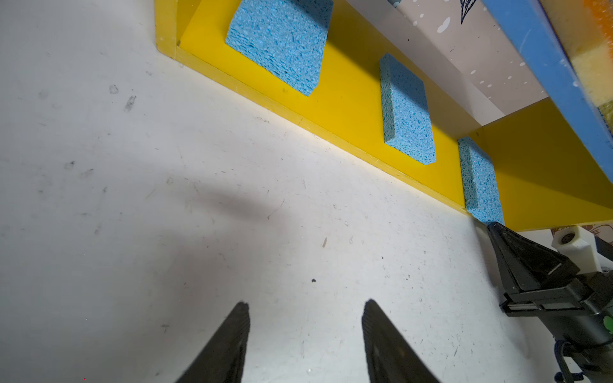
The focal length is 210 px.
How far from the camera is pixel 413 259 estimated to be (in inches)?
8.99

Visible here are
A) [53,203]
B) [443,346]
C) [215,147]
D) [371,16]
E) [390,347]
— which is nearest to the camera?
[390,347]

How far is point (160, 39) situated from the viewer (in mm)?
139

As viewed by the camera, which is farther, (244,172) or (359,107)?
(359,107)

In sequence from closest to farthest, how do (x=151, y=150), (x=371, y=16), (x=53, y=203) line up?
(x=53, y=203)
(x=151, y=150)
(x=371, y=16)

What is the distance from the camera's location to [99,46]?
0.425 feet

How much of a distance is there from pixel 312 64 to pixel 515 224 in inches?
15.66

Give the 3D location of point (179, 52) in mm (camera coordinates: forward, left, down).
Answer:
(146, 85, -86)

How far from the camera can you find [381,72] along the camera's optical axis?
0.269m

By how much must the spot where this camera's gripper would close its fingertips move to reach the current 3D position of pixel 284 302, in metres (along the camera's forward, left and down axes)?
(0.051, 0.014, 0.023)

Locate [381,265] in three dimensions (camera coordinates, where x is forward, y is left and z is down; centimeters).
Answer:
(20.2, -7.1, 6.9)

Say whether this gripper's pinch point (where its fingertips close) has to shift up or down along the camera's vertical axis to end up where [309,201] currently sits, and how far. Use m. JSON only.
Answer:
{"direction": "up", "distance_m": 0.039}

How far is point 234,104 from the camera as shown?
0.547 feet

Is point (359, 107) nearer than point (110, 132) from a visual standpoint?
No

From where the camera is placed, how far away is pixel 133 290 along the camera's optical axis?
0.357 ft

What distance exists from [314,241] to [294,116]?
0.099 metres

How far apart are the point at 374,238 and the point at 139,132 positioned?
0.199 metres

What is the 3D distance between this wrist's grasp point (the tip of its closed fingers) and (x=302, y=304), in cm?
6.3

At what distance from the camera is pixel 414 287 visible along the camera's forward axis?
21.7 centimetres

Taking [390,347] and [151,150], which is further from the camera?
[151,150]

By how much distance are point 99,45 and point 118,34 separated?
0.014 meters

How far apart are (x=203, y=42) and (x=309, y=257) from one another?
16.5 cm

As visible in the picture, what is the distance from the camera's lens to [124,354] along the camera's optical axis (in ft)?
0.332

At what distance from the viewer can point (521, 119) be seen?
37.9 cm

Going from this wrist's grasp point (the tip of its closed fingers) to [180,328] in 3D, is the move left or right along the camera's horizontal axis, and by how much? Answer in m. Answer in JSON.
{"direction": "left", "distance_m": 0.066}

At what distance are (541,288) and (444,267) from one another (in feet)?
0.353

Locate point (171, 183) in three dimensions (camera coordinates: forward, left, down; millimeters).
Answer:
(130, 81, -2)
